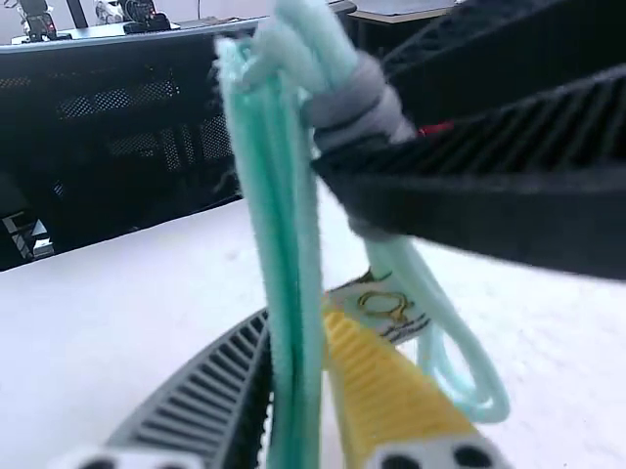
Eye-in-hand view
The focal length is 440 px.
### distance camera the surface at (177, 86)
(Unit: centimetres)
52.8

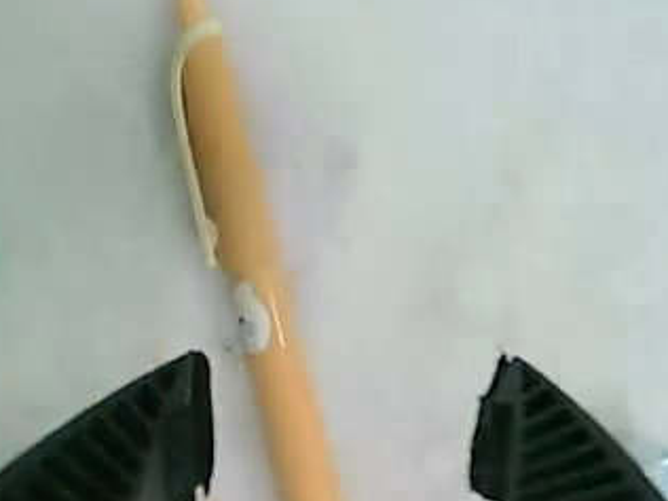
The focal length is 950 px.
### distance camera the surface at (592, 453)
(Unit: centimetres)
11.3

